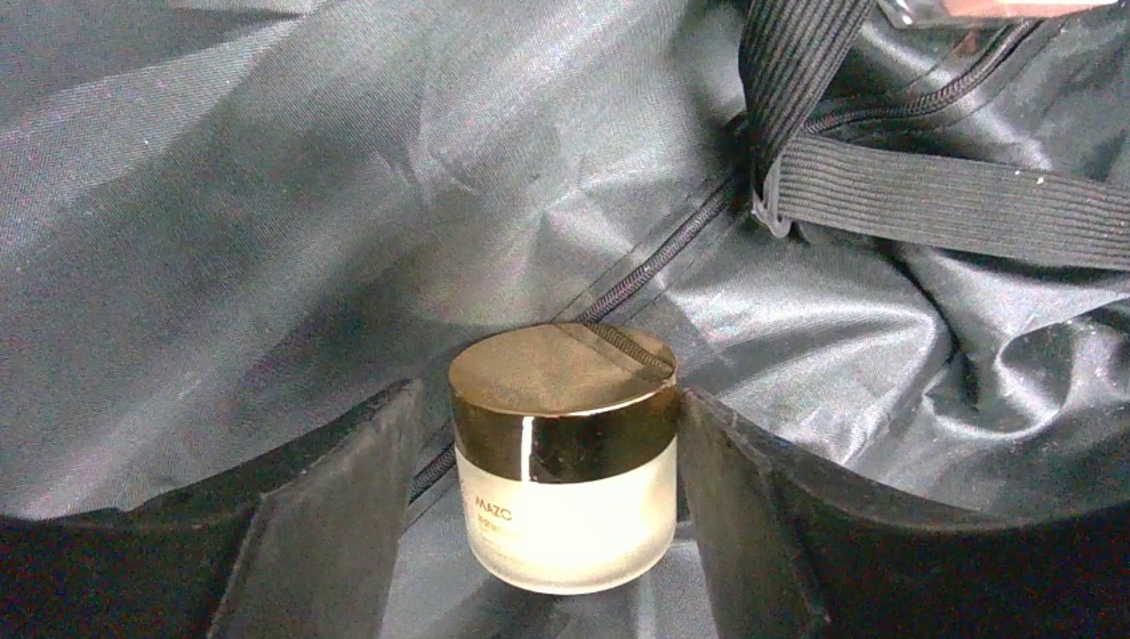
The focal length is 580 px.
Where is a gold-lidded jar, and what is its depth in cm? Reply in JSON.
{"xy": [563, 386], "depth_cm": 12.8}
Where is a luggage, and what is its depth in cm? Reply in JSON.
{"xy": [331, 187], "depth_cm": 12.8}
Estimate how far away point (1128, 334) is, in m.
0.201
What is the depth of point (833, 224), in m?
0.153
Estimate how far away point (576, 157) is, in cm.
14.6
